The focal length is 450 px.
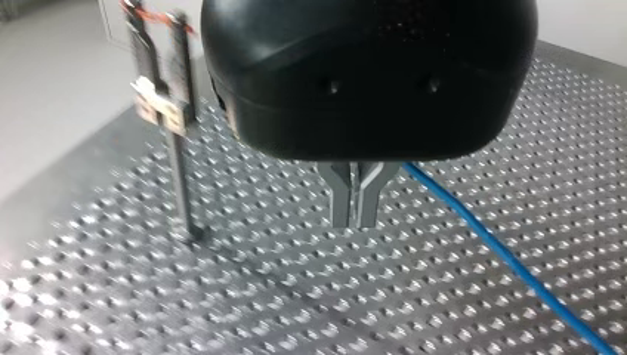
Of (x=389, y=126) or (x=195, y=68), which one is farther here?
(x=195, y=68)

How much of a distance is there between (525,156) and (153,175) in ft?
1.138

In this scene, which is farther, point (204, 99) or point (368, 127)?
point (204, 99)

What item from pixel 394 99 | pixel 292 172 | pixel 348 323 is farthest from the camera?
pixel 292 172

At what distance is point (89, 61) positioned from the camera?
1621 millimetres

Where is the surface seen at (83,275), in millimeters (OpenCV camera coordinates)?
(-153, 58, 296)

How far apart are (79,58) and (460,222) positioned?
1658mm

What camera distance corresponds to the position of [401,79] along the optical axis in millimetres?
80

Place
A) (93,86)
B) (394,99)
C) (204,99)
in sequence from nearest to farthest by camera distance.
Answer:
(394,99), (204,99), (93,86)

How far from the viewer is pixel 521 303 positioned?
0.323 meters

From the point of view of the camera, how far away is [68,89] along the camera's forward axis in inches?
59.00

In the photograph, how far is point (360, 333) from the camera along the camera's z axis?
0.292 metres

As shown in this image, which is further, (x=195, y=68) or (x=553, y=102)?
(x=553, y=102)

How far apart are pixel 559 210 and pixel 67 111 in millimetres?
1456

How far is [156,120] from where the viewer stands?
24.9 cm

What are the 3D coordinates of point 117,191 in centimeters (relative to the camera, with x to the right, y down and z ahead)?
(-15.4, 0.3, 34.8)

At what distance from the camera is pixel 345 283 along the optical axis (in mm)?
317

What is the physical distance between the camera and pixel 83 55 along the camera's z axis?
164.0 centimetres

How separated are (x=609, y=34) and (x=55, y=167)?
1051mm

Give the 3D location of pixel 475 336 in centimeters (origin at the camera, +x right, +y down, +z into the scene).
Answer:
(10.5, 9.9, 30.1)

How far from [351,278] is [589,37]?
3.038 ft

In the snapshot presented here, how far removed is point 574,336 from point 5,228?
0.400 metres

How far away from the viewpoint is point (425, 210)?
374mm
